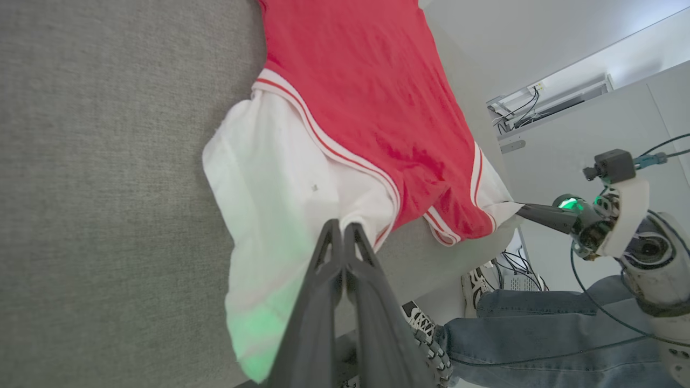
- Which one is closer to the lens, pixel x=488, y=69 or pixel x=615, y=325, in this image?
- pixel x=615, y=325
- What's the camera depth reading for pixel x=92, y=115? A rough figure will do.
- 126 mm
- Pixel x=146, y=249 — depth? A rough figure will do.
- 135 mm
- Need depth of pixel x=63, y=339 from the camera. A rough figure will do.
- 112 mm
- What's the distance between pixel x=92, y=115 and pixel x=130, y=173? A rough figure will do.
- 33 mm
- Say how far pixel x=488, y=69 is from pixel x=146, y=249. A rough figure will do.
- 1297 mm
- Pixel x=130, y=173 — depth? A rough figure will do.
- 133 mm
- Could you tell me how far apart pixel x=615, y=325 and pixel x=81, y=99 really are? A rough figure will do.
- 740 mm
